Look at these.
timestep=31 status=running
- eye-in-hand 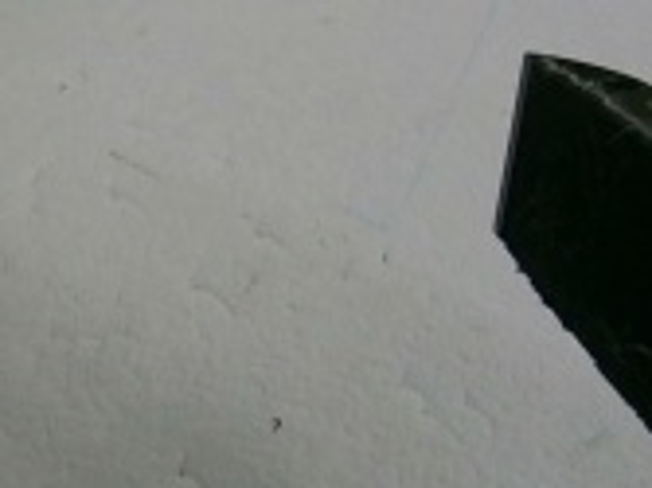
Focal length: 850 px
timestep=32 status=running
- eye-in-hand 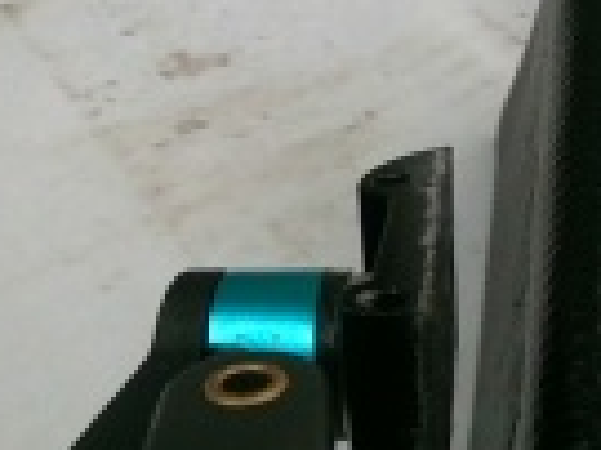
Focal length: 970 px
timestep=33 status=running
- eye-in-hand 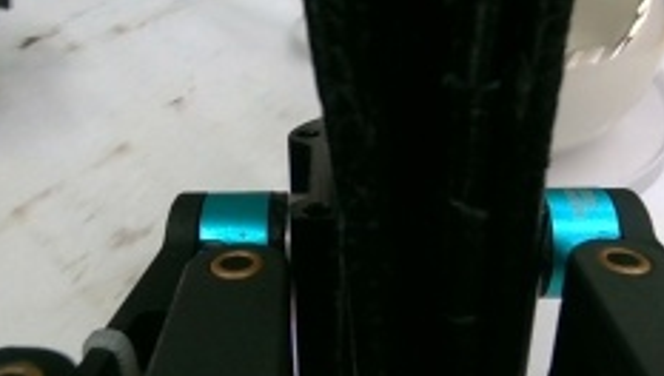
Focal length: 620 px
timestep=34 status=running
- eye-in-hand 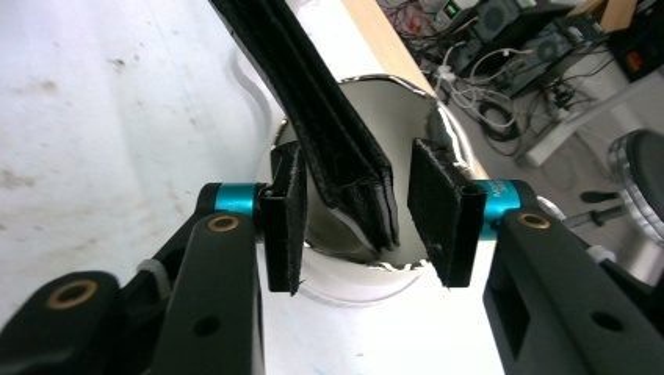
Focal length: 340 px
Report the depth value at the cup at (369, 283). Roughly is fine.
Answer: 20cm
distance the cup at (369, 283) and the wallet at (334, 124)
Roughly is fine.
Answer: 13cm
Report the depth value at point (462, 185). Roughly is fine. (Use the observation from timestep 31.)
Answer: 21cm
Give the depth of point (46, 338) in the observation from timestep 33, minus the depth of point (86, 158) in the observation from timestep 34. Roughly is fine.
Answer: 6cm
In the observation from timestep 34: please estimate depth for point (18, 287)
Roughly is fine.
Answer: 19cm
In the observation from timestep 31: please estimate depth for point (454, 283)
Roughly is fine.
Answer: 19cm
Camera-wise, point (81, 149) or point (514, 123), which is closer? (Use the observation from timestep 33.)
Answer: point (514, 123)
